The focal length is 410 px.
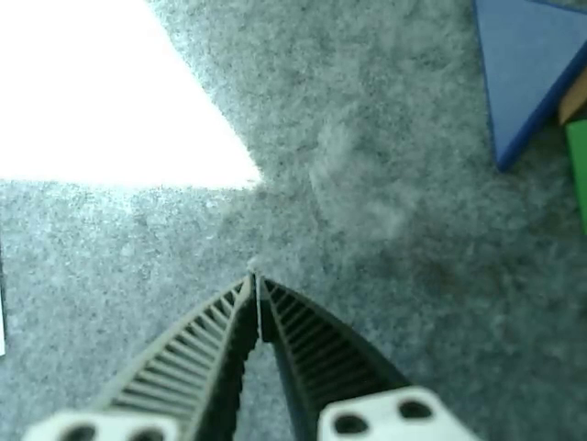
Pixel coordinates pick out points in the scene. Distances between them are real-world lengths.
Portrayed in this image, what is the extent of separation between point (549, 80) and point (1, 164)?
0.232 m

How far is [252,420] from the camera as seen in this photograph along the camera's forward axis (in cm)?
14.2

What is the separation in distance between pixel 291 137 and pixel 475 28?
0.073 metres

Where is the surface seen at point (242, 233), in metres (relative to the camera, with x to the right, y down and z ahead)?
(-0.019, 0.005, 0.157)

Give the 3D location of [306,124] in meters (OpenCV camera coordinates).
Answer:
(0.005, -0.037, 0.156)

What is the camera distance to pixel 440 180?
0.137m

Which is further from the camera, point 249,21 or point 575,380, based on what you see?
point 249,21

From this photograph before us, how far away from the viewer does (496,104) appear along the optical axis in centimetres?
12.8

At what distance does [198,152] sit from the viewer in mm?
169

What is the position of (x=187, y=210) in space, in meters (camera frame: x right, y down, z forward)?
(-0.043, -0.004, 0.166)

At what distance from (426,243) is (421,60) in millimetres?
65

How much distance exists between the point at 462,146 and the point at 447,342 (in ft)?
0.206

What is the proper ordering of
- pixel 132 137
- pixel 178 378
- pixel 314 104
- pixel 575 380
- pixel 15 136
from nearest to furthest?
pixel 178 378
pixel 575 380
pixel 314 104
pixel 132 137
pixel 15 136

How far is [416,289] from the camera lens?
0.133 m

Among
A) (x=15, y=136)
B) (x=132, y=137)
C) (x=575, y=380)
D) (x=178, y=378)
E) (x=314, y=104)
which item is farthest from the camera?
(x=15, y=136)

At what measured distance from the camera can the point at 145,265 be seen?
16.8 centimetres

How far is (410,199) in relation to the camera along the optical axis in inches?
5.47

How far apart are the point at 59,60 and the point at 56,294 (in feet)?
0.371

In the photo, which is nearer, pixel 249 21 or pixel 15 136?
pixel 249 21

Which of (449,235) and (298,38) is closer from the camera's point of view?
(449,235)

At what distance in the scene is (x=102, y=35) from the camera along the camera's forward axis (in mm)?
197

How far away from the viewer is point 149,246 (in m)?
0.169

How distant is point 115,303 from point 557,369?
0.157m
